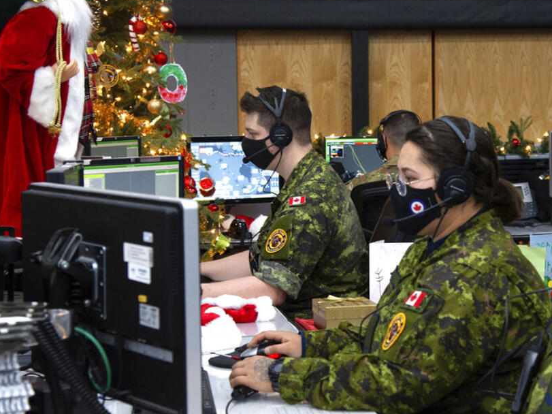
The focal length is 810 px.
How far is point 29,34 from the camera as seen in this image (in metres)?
2.63

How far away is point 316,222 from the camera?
8.82ft

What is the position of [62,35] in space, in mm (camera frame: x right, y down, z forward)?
(-736, -592, 2785)

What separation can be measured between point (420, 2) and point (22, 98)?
15.5 ft

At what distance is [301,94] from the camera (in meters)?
3.09

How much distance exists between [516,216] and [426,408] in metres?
0.51

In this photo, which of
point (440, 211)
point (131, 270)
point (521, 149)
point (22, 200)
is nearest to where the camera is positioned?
point (131, 270)

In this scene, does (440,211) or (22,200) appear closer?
(22,200)

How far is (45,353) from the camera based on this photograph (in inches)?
47.1

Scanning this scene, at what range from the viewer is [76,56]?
2.89 meters

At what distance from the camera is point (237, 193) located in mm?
4897

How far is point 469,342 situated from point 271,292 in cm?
108

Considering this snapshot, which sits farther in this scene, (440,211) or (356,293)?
(356,293)

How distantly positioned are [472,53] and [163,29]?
3.48 meters

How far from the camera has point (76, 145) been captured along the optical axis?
289 centimetres

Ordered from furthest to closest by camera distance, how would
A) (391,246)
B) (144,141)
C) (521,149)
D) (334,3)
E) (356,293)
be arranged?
(334,3) > (521,149) > (144,141) > (356,293) > (391,246)

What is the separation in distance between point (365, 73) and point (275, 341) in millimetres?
5187

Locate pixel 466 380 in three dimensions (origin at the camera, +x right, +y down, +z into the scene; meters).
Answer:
(0.41, 0.38, 1.75)

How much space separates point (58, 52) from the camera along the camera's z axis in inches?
108

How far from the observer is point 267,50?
6954mm

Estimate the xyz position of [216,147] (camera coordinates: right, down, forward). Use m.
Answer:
(-0.36, -0.36, 4.87)

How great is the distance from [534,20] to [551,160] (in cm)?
282

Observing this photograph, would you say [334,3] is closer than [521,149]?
No
